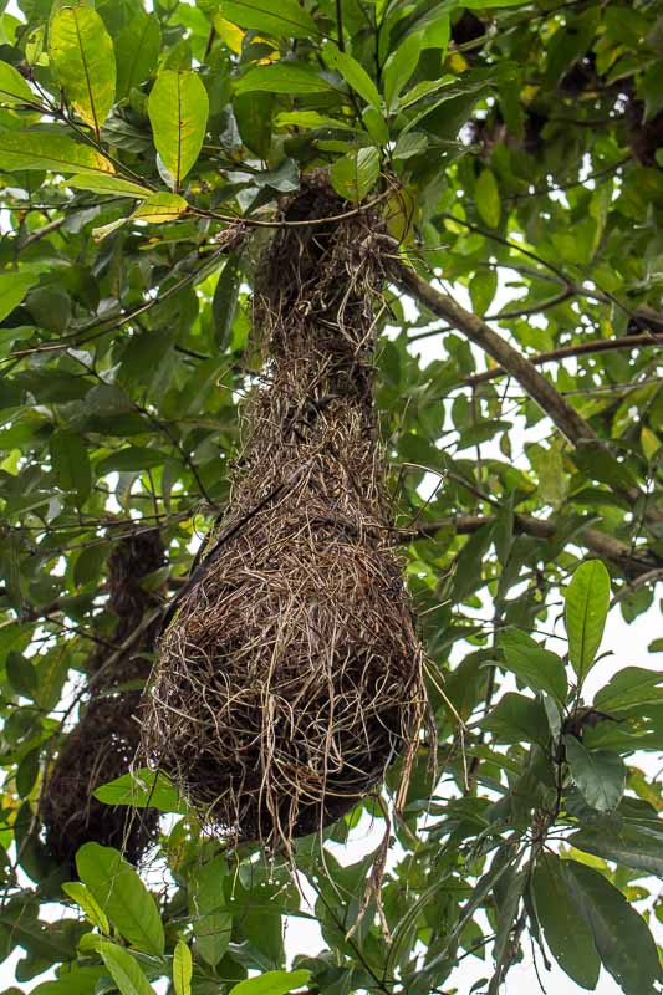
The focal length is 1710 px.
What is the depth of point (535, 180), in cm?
154.6
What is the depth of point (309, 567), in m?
0.94
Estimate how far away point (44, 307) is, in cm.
116.7
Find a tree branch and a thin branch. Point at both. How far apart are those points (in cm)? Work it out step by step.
Tree branch: pixel (508, 362), depth ≈ 129.8 cm
Thin branch: pixel (549, 530), depth ≈ 132.9 cm
Difference across the image ≈ 13.3 cm
Depth difference = 132.9 − 129.8 = 3.1 cm
Distance = √(difference across the image² + depth difference²) = √(13.3² + 3.1²) = 13.7 cm
